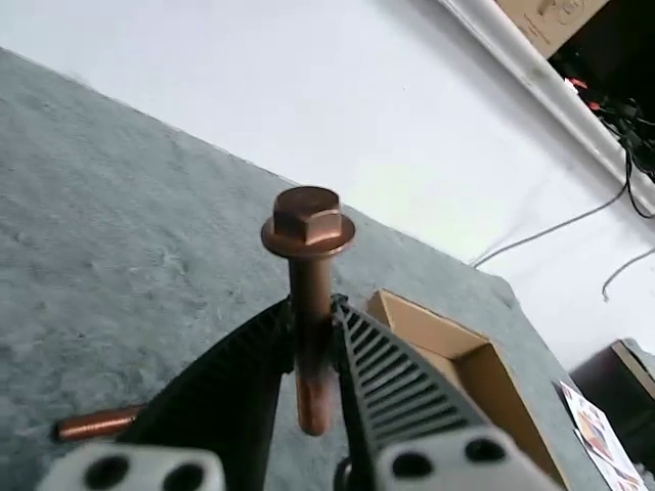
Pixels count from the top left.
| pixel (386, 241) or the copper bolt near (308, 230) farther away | pixel (386, 241) |
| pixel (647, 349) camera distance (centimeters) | 120.6 |
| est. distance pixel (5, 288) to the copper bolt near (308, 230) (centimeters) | 20.6 |
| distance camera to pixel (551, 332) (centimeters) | 101.9 |
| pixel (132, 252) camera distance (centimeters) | 29.8 |
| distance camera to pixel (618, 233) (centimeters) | 82.7 |
